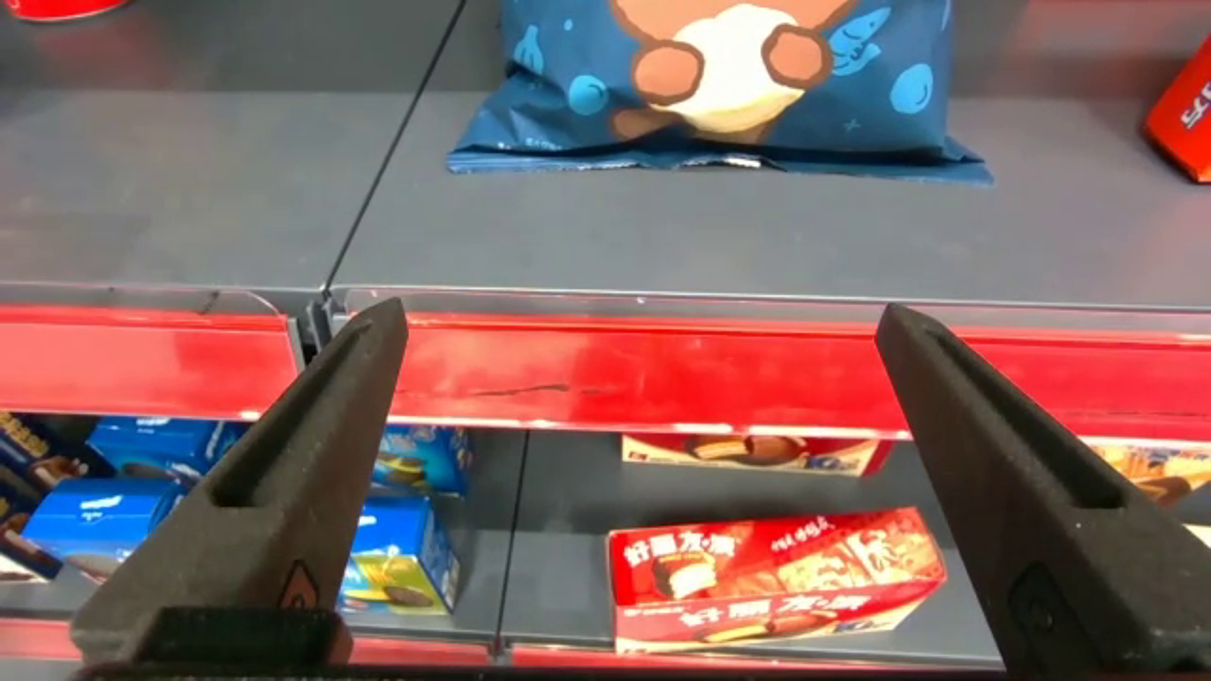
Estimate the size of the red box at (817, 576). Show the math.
Physical size ≈ 24.7 cm
Edges: (613, 593), (943, 566)
Apparent size = √((943 − 613)² + (593 − 566)²) = 331 px
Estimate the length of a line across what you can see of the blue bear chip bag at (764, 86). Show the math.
Physical size ≈ 16.9 cm
Edges: (505, 82), (948, 90)
Apparent size = √((948 − 505)² + (90 − 82)²) = 443 px
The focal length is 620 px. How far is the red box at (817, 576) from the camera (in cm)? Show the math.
Depth = focal length × physical size / apparent size = 620 × 24.7 / 331 = 46.3 cm
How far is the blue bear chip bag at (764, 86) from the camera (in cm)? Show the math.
Depth = focal length × physical size / apparent size = 620 × 16.9 / 443 = 23.7 cm
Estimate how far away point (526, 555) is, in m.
0.565
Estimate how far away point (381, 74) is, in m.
0.315
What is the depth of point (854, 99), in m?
0.220
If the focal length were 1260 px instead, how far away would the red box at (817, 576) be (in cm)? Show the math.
Depth = focal length × physical size / apparent size = 1260 × 24.7 / 331 = 94.0 cm
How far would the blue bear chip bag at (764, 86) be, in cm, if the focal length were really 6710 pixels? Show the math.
Depth = focal length × physical size / apparent size = 6710 × 16.9 / 443 = 256.0 cm
